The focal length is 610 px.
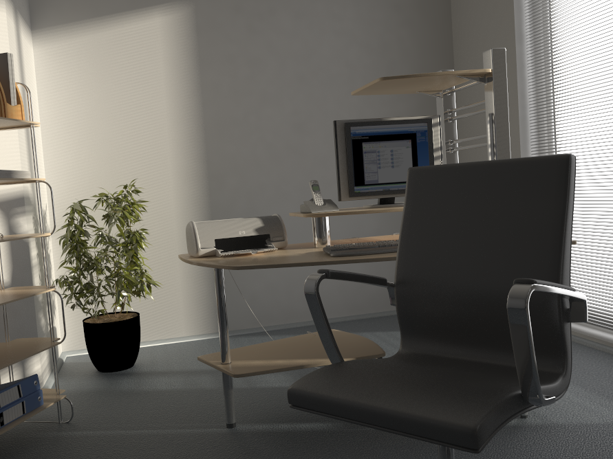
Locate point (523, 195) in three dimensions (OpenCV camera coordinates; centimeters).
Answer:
(58, -9, 162)

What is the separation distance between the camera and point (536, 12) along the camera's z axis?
3.84 m

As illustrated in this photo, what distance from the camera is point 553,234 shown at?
154 cm

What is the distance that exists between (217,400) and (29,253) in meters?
1.28

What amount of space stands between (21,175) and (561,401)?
2549 mm

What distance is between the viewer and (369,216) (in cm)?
458

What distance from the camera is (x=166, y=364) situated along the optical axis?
12.1 ft

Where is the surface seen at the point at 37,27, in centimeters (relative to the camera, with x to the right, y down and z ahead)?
(-174, -131, 393)

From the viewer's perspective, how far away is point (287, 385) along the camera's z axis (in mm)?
3144

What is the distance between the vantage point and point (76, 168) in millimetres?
4028

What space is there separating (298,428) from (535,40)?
9.55 ft

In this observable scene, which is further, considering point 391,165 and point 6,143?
point 6,143

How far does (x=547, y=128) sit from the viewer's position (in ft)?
12.9

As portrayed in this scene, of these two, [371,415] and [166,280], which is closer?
[371,415]

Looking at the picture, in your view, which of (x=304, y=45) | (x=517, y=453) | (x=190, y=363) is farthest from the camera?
(x=304, y=45)

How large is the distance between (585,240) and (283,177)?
2030 millimetres

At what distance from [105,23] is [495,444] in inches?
136

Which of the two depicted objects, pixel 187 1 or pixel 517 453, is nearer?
pixel 517 453

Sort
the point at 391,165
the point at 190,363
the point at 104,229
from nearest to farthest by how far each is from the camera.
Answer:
the point at 391,165
the point at 190,363
the point at 104,229

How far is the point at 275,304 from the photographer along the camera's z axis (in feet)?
14.5

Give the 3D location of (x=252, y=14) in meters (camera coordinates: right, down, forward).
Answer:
(-0.38, -1.51, 4.28)

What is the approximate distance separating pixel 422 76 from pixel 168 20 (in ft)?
7.15

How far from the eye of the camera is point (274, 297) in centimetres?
442
